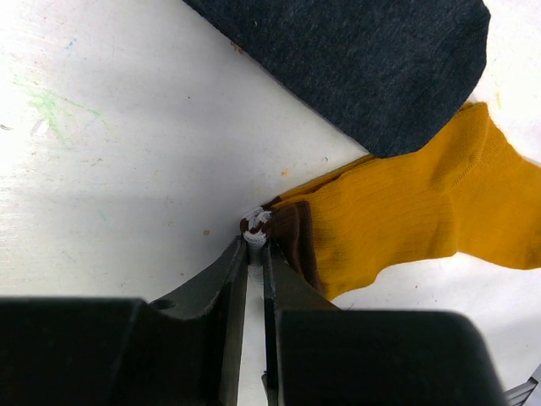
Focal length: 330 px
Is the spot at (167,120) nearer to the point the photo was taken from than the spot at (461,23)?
yes
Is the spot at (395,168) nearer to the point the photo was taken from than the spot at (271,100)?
no
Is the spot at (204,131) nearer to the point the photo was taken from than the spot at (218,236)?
yes
